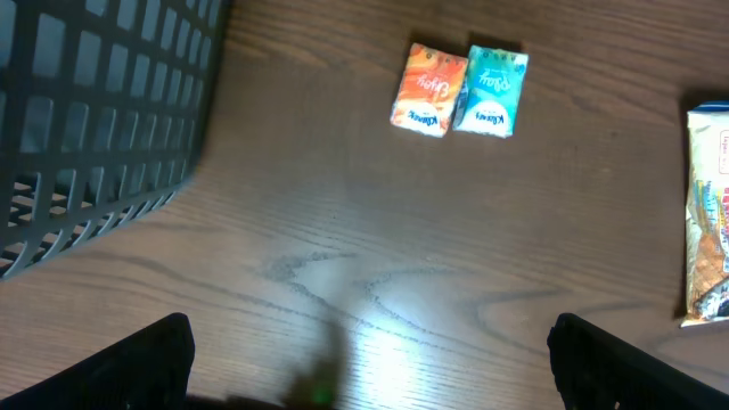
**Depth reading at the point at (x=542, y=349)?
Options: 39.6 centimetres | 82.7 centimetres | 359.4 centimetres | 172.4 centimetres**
39.6 centimetres

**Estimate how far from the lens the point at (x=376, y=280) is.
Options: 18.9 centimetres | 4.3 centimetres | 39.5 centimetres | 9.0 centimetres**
39.5 centimetres

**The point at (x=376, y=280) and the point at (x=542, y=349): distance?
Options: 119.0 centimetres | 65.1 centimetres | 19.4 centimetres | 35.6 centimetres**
19.4 centimetres

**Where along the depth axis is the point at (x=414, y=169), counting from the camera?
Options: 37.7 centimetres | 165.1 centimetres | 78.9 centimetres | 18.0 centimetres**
37.7 centimetres

